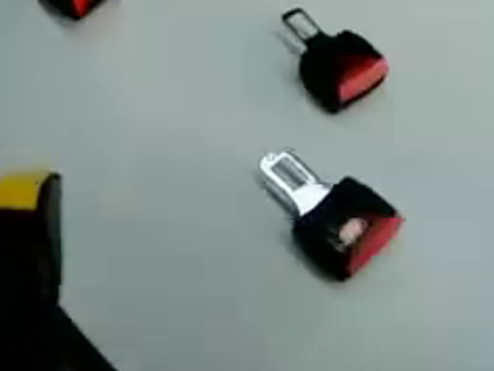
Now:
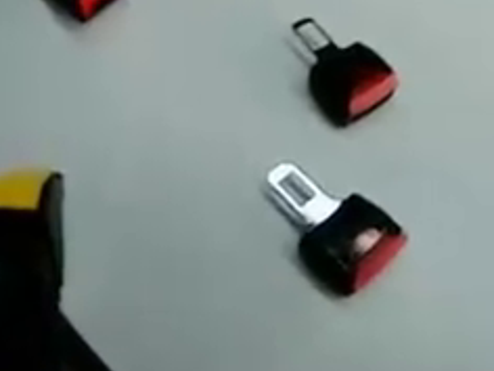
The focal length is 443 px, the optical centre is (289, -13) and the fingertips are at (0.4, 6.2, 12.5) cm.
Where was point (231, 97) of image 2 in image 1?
[223, 88]
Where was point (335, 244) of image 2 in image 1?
[329, 229]
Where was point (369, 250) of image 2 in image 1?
[361, 235]
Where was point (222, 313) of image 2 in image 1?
[220, 302]
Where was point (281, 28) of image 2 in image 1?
[271, 19]
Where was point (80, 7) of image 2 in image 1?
[73, 5]
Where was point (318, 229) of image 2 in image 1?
[309, 215]
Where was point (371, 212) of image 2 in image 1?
[364, 196]
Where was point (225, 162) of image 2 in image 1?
[218, 154]
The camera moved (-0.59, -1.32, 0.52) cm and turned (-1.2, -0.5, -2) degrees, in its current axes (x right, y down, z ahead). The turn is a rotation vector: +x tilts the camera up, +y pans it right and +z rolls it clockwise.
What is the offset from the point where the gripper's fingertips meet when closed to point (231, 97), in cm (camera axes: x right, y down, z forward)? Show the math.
Match in image 1: (223, 88)
Lens distortion: small
Without the rotation = (223, 88) rotated by (1.2, 0.5, 2) degrees = (224, 76)
Parallax in y = 76 − 97 = -21 px
Pixels from centre = 76 − (-13) = 89 px
Depth = (focal length × move down − pixels from centre × move ahead) ÷ parallax = (443 × (-1.32) − 89 × 0.52) ÷ (-21) = (-584.76 − 46.28) ÷ (-21) = -631.04 ÷ (-21) = 30.0 cm
Right of the camera ≈ -4.0 cm
Down from the camera ≈ 7.6 cm
From the fingertips = (right, down, depth) − fingertips = (-4.0, 7.6, 30.0) − (0.4, 6.2, 12.5) = (-4.4, 1.4, 17.5) cm
Between the fingers? no
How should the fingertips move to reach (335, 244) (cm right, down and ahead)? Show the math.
Match in image 1: (329, 229)
Lens distortion: too large to triangulate
Estimated depth ≈ 20.8 cm
Right of the camera ≈ 2.5 cm
Down from the camera ≈ 13.7 cm
From the fingertips = (right, down, depth) − fingertips = (2.5, 13.7, 20.8) − (0.4, 6.2, 12.5) = (2.1, 7.5, 8.3) cm
Between the fingers? no
